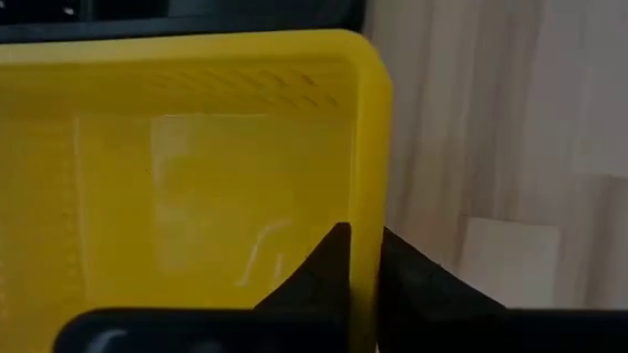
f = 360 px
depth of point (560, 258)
16.2 cm.
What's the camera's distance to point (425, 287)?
6.5 cm.
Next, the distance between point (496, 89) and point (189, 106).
14.2 cm.
